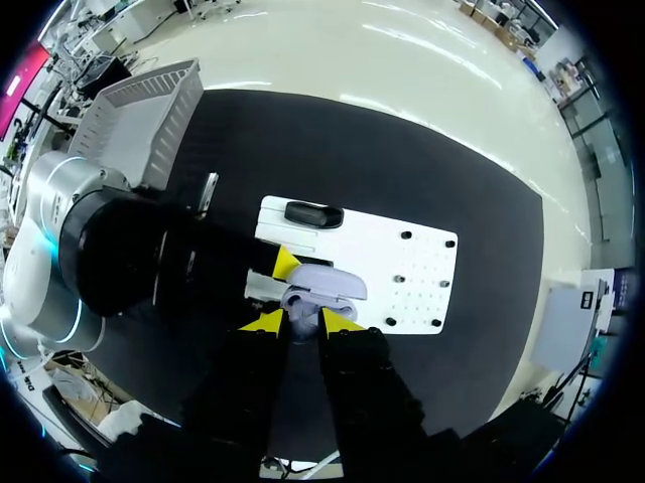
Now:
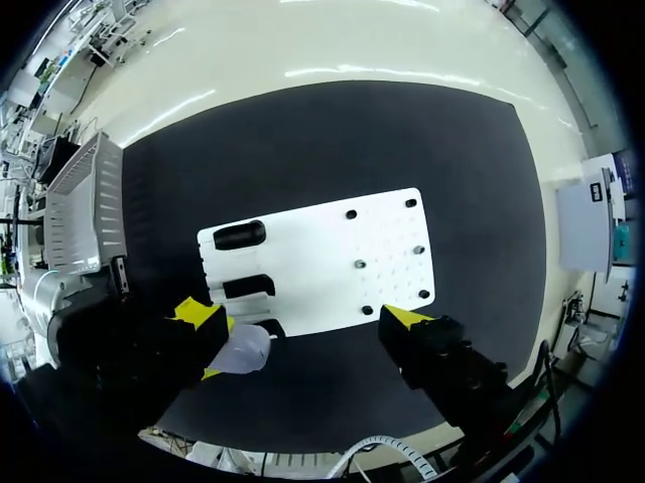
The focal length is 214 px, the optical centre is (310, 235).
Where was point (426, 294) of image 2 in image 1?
[438, 324]
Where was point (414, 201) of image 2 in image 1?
[453, 244]
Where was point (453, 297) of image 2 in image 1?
[452, 337]
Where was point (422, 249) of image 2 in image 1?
[447, 284]
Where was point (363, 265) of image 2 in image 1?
[401, 280]
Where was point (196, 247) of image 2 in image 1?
[255, 209]
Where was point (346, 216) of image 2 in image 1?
[401, 235]
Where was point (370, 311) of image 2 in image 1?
[392, 323]
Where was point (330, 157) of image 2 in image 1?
[402, 182]
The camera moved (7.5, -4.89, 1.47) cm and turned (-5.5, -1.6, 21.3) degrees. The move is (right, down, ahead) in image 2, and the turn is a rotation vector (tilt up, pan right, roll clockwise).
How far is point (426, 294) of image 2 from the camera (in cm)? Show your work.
In image 1: (438, 324)
Lens distortion: too large to triangulate
Depth by eye ~ 24.3 cm
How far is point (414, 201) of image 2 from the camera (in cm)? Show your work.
In image 1: (453, 244)
Lens distortion: too large to triangulate
Depth by eye ~ 24.3 cm
